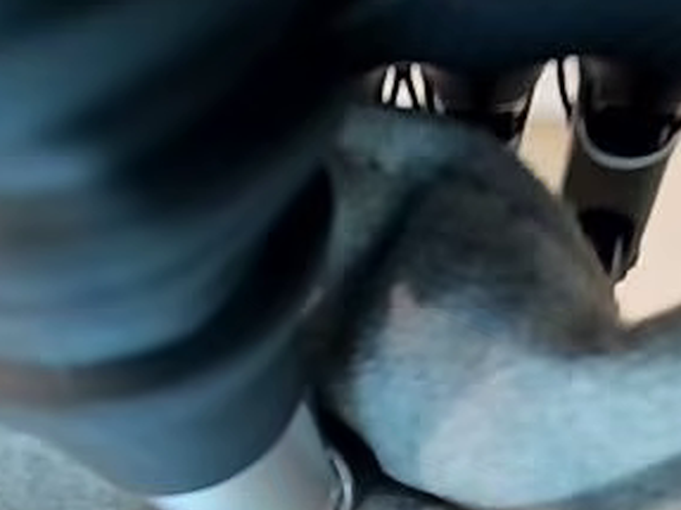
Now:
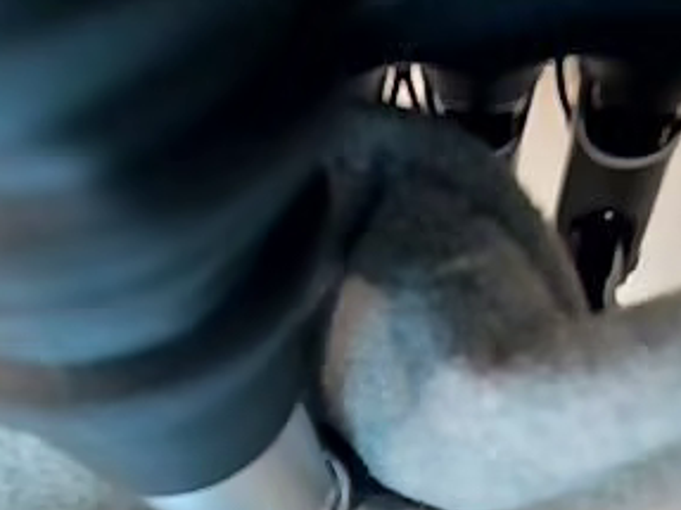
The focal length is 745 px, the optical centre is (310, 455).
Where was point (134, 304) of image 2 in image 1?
on the gripper
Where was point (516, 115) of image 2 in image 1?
on the gripper
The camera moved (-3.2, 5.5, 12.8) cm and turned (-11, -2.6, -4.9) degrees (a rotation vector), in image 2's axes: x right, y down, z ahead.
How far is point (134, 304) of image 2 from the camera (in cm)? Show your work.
In image 1: it moves with the camera, so can't triangulate
Depth by eye ~ 6.3 cm
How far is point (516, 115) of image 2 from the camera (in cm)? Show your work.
In image 1: it moves with the camera, so can't triangulate
Depth by eye ~ 11.4 cm
